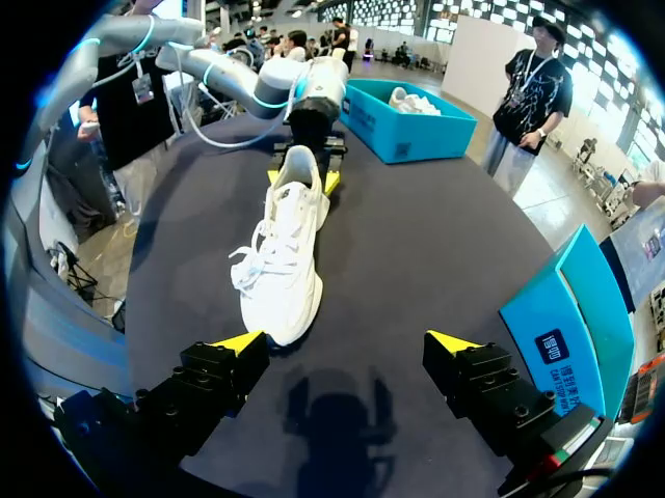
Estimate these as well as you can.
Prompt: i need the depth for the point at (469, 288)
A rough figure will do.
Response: around 325 millimeters

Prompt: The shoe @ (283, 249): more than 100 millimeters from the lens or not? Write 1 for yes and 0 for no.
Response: 1

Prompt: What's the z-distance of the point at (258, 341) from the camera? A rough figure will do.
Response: around 98 millimeters

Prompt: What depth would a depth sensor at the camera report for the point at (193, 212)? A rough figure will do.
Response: around 380 millimeters

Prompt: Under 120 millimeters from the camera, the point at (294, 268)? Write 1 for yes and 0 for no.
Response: 0

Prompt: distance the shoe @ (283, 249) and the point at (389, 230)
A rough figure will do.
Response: around 201 millimeters

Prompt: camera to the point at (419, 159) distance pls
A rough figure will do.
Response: around 519 millimeters

